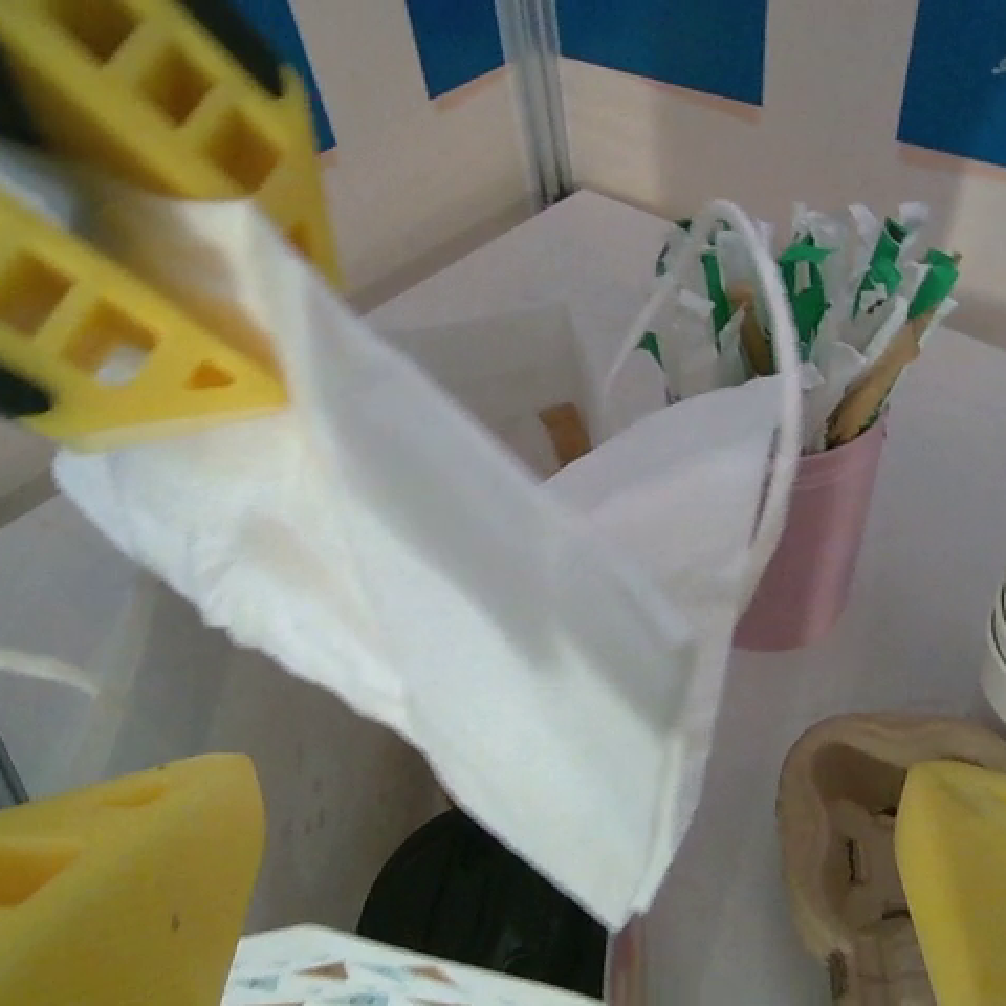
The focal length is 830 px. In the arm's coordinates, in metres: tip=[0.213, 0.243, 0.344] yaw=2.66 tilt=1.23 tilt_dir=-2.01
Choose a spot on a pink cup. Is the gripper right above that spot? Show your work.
Pink cup: pixel (814, 525)
Where the gripper would land: (593, 853)
Gap right in the image ≈ 0.091 m
Gap up in the image ≈ 0.232 m
Image right, in the arm's axes = (cos(yaw), sin(yaw)) = (cos(2.66), sin(2.66)) = (-0.886, 0.463)
Image up, in the arm's axes = (-sin(yaw), cos(yaw)) = (-0.463, -0.886)
Move = gap right * image right + gap up * image up = 0.091 * (-0.886, 0.463) + 0.232 * (-0.463, -0.886) = (-0.188, -0.163) m
Goal = tip + move = (0.213, 0.243) + (-0.188, -0.163) = (0.025, 0.080) m
Length of the move = sqrt((-0.188)^2 + (-0.163)^2) = 0.249 m
Lined up (within 0.02 m)? 0.249 >= 0.02, so no
